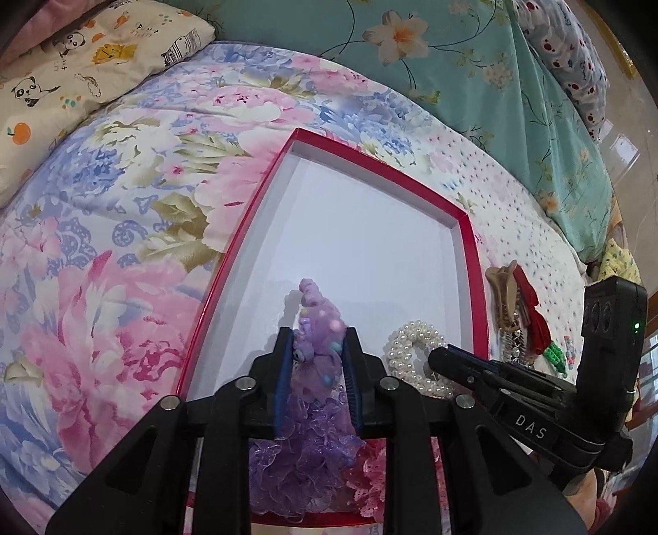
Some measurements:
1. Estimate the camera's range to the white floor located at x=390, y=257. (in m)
0.212 meters
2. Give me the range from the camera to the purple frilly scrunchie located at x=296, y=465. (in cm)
9.2 centimeters
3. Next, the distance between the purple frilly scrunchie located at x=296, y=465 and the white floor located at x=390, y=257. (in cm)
17.3 centimeters
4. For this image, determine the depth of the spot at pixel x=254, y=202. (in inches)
6.1 inches
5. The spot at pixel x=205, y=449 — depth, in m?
0.049 meters
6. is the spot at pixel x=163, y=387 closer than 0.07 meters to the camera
No
